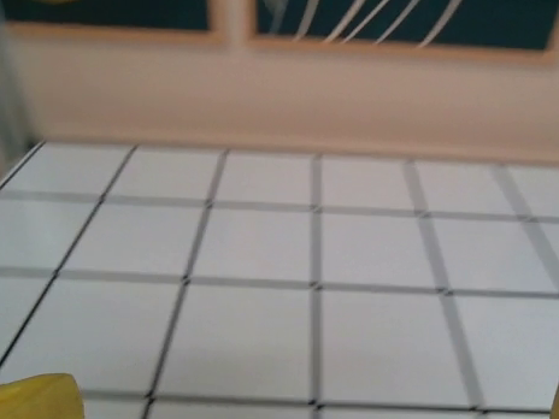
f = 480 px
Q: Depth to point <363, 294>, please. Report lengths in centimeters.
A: 35.6 centimeters
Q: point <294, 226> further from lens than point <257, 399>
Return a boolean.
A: true
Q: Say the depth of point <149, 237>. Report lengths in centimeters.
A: 41.0 centimeters
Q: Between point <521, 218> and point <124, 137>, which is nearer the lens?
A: point <521, 218>
